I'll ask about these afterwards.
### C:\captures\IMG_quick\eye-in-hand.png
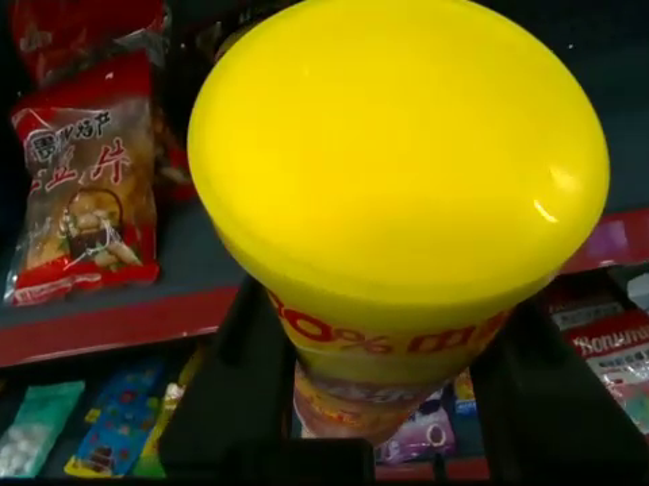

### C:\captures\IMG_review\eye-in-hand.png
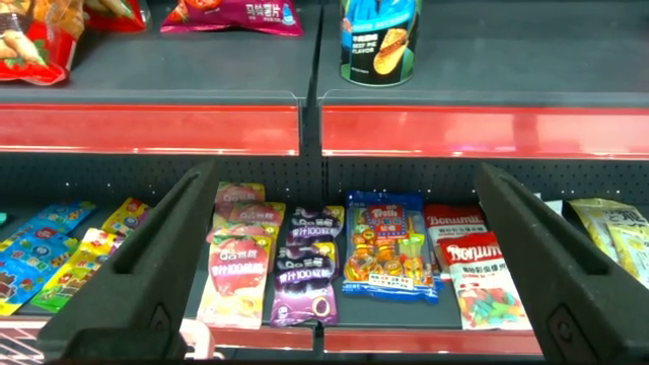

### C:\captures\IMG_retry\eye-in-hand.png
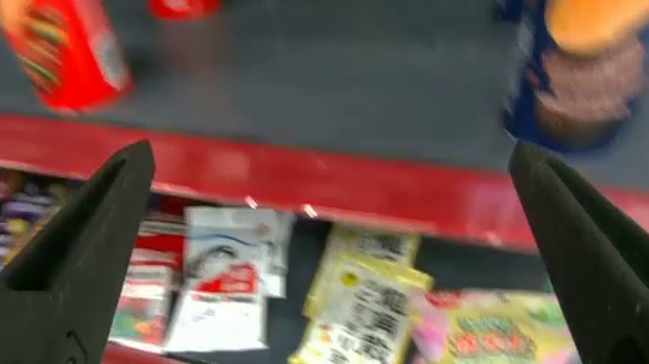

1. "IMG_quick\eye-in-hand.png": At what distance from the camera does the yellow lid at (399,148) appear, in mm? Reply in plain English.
Around 60 mm.
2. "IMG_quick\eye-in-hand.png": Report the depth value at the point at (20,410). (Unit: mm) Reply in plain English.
About 884 mm.
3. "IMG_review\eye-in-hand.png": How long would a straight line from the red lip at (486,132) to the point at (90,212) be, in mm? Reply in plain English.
~802 mm
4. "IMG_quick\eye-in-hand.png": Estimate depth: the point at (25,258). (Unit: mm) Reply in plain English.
I'd say 474 mm.
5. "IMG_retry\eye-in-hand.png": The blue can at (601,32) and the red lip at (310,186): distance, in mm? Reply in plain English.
About 162 mm, straight-line.
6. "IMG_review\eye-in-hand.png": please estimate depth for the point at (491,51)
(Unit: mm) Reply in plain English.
324 mm.
